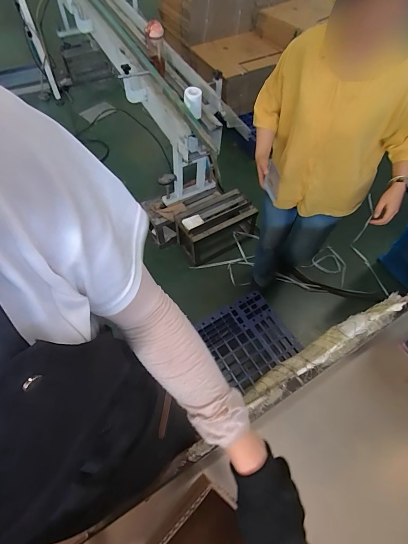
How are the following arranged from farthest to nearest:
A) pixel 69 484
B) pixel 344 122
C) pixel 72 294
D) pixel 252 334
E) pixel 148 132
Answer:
pixel 148 132, pixel 252 334, pixel 344 122, pixel 69 484, pixel 72 294

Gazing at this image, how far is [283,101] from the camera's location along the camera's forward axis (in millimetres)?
1018

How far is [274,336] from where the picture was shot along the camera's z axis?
1571mm

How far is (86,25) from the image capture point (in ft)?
6.309

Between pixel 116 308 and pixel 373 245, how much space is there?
2.104m

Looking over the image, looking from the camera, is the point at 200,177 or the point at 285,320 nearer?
the point at 285,320

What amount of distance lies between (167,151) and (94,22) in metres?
0.940

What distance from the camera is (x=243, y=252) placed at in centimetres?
202.0

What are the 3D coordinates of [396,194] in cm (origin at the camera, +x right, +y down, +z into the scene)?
(60.2, -24.3, 96.5)

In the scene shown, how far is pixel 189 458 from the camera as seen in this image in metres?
0.592

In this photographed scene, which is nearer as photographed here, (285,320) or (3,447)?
(3,447)

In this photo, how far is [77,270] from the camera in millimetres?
228

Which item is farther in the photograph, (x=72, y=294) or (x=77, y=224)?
(x=72, y=294)

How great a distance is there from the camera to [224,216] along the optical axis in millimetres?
1902

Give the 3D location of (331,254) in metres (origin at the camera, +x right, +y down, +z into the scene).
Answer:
(0.828, -0.112, 2.000)

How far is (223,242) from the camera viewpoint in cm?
208.1

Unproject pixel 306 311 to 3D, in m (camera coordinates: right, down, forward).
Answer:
(0.600, 0.233, 1.806)

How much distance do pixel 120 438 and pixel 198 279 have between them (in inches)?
59.88

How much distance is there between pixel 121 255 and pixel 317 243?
1.305 meters

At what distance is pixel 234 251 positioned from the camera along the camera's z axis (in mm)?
2048

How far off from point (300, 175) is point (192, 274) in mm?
992

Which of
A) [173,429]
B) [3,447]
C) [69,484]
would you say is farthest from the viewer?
[173,429]

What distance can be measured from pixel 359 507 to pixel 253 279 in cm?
121.9
